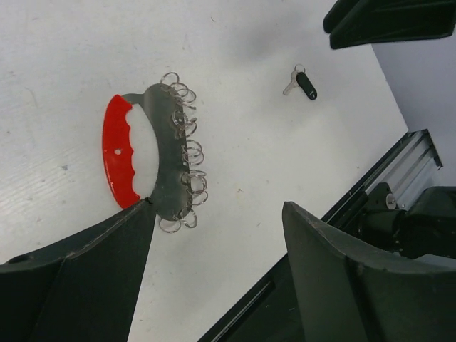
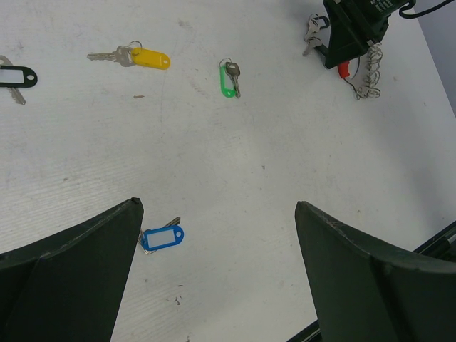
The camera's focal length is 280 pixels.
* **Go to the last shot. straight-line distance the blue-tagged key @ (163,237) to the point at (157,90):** 17.5 cm
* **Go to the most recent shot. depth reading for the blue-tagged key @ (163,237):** 31.0 cm
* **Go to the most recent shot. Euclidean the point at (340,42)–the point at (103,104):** 35.8 cm
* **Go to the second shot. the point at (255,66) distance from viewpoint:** 41.8 cm
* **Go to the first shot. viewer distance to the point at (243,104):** 36.6 cm
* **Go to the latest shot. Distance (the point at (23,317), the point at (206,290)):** 27.6 cm
